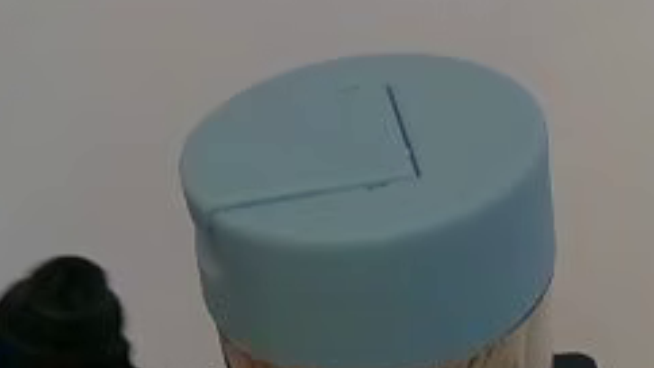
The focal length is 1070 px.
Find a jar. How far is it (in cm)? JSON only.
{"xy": [366, 193], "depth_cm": 12.0}
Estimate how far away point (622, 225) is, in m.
0.357
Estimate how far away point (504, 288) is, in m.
0.122
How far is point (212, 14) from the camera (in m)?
0.408
